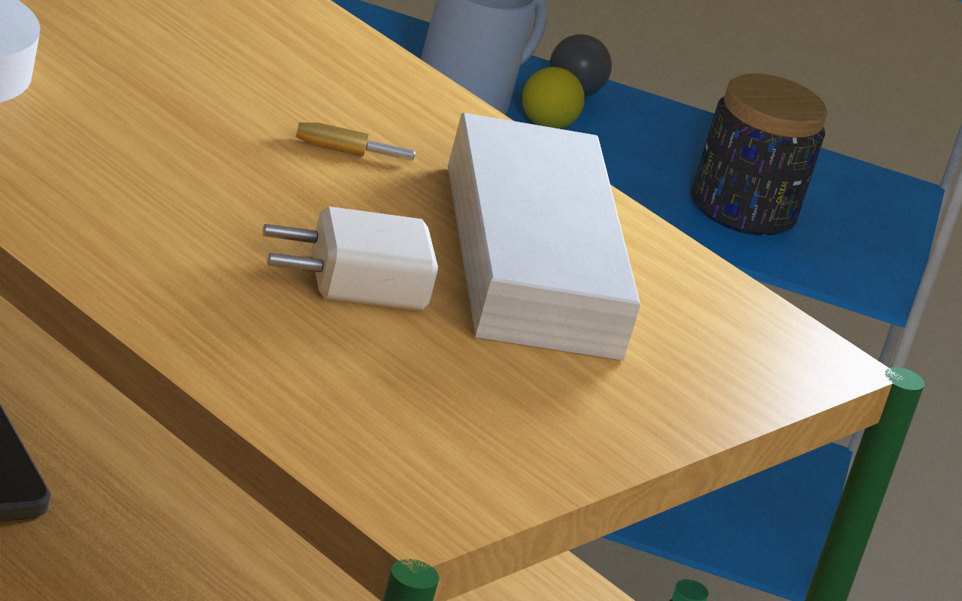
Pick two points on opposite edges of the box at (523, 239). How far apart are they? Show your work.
Real size ~ 5.6 cm
Edges: (461, 249), (619, 224)
Size in the image = sqrt((619 - 461)**2 + (249 - 224)**2) = 160 px
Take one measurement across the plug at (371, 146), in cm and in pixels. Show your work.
Real size ~ 4.3 cm
Edges: (298, 129), (414, 156)
Size in the image = sqrt((414 - 298)**2 + (156 - 129)**2) = 119 px
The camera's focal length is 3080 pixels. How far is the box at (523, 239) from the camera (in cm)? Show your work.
Depth = focal length * real size / size in the image = 3080 * 5.6 / 160 = 107.8 cm
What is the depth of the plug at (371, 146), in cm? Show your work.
Depth = focal length * real size / size in the image = 3080 * 4.3 / 119 = 111.3 cm
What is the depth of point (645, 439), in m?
0.99
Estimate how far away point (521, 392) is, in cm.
100.1
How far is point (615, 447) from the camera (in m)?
0.98
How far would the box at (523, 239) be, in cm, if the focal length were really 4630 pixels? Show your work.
Depth = focal length * real size / size in the image = 4630 * 5.6 / 160 = 162.1 cm
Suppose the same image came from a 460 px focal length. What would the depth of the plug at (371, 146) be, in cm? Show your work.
Depth = focal length * real size / size in the image = 460 * 4.3 / 119 = 16.6 cm
